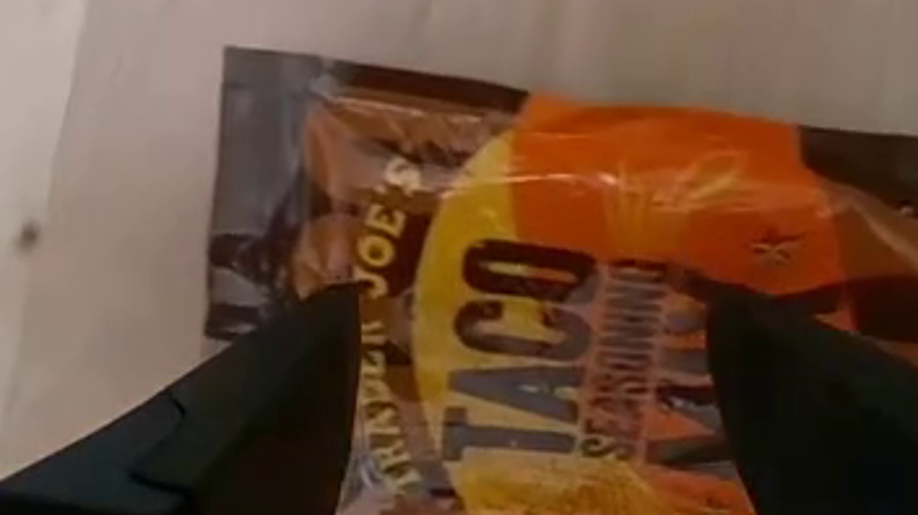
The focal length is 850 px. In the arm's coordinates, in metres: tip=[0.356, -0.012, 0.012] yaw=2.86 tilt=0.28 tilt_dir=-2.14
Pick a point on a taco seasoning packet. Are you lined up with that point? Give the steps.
Taco seasoning packet: pixel (656, 349)
Spot straight below the gripper: (521, 323)
Gap right in the image ≈ 0.019 m
Gap up in the image ≈ -0.004 m
Image right, in the arm's axes = (cos(yaw), sin(yaw)) = (cos(2.86), sin(2.86)) = (-0.961, 0.278)
Image up, in the arm's axes = (-sin(yaw), cos(yaw)) = (-0.278, -0.961)
Move = gap right * image right + gap up * image up = 0.019 * (-0.961, 0.278) + (-0.004) * (-0.278, -0.961) = (-0.017, 0.009) m
Target = tip + move = (0.356, -0.012) + (-0.017, 0.009) = (0.339, -0.003) m
Distance to move = sqrt((-0.017)^2 + 0.009^2) = 0.019 m
Lined up (within 0.02 m)? 0.019 < 0.02, so yes
